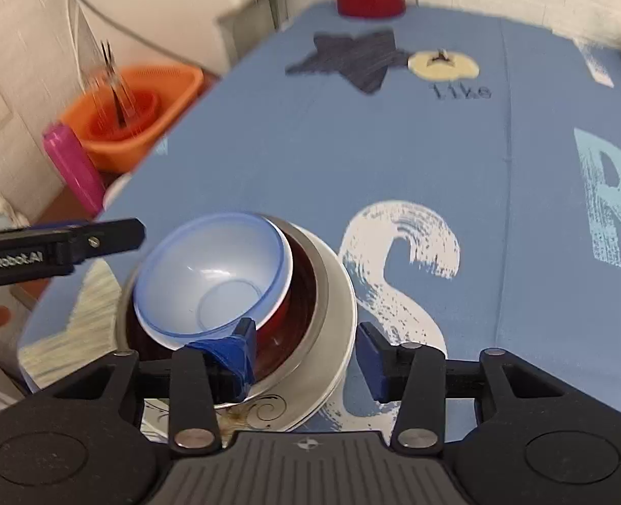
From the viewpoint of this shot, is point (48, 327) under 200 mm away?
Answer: no
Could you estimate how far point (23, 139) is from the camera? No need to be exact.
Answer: 71 cm, roughly.
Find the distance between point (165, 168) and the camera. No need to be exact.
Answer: The depth is 42 cm.
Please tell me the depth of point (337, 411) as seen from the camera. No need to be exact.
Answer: Looks like 25 cm.
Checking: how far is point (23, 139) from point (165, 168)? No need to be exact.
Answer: My estimate is 63 cm.
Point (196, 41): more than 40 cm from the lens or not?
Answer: yes
